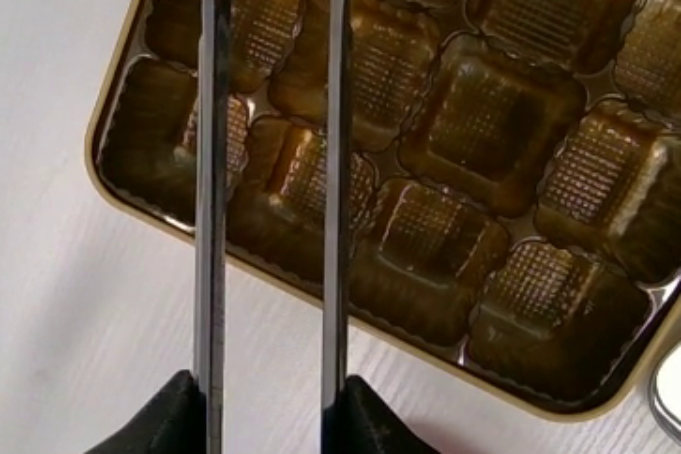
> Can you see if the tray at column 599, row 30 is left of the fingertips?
No
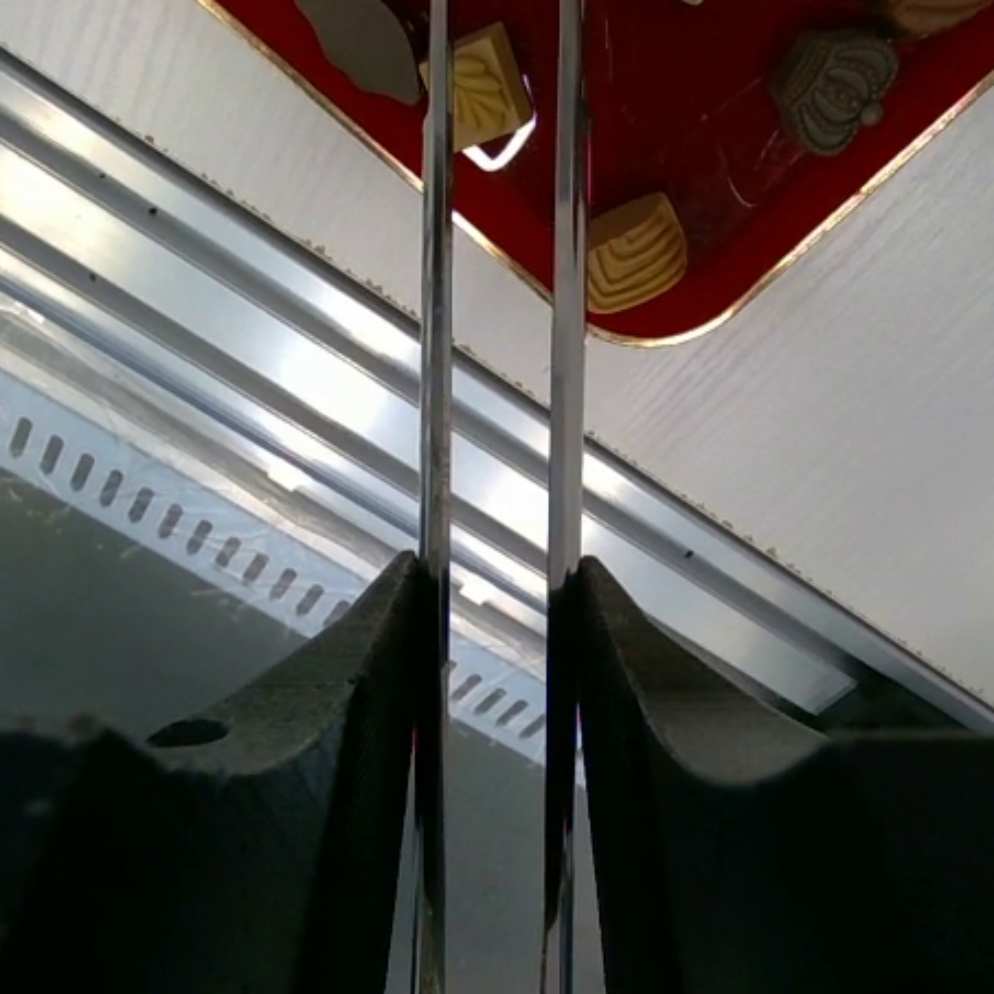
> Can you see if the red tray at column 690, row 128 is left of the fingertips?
No
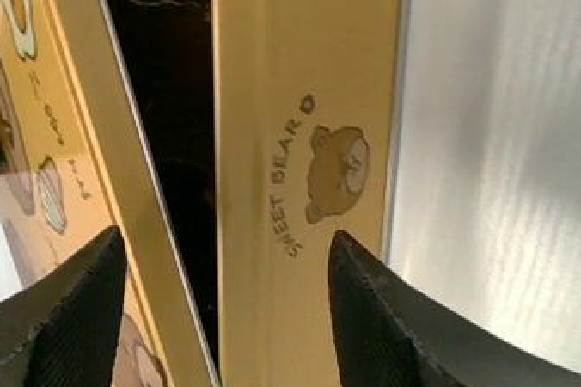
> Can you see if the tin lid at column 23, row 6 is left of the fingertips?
Yes
